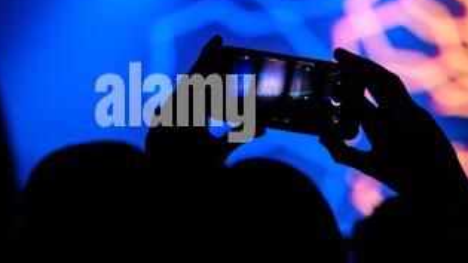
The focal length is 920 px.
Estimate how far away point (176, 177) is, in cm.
81.7
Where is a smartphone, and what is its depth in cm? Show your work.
Position in the image: (294, 91)
Edge pixels: (220, 61), (357, 116)
Size in pixels = sqrt((357 - 220)^2 + (116 - 61)^2) = 148 px
True size ≈ 14.3 cm
Distance from the camera = focal length * true size / size in pixels = 920 * 14.3 / 148 = 88.9 cm
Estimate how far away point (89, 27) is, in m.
1.12
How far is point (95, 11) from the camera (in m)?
1.12
